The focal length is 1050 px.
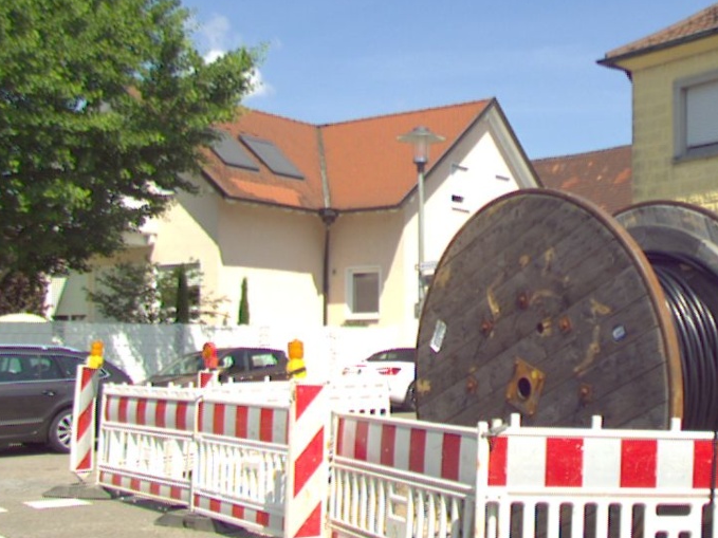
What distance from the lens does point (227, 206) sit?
89.6ft

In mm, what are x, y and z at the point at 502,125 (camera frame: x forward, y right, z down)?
(31630, 4363, -4218)

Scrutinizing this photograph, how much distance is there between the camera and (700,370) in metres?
5.96

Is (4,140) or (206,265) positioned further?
(206,265)

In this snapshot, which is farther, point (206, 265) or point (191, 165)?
point (206, 265)

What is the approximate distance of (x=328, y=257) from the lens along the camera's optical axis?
2994 cm

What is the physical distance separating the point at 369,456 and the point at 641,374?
1.85 meters

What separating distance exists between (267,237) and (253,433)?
20.4 metres

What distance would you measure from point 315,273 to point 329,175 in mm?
3258

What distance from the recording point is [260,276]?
2811cm

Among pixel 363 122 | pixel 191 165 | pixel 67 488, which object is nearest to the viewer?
pixel 67 488

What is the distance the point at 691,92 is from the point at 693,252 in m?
12.4

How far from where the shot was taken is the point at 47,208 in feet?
61.6

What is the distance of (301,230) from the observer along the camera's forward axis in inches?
1157

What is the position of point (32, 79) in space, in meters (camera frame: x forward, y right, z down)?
(16.83, -4.90, -2.78)

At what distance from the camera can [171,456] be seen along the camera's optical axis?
9.48m

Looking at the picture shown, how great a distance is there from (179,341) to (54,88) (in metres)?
7.16

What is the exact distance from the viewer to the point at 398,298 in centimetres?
2833

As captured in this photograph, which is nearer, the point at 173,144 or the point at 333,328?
the point at 173,144

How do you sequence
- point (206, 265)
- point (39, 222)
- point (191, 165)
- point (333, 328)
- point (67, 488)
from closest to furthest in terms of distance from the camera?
point (67, 488), point (39, 222), point (191, 165), point (206, 265), point (333, 328)

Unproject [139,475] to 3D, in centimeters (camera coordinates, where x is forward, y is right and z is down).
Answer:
(995, -199, 185)

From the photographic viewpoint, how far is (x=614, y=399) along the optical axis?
5.70 meters

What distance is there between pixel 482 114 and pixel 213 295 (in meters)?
9.64
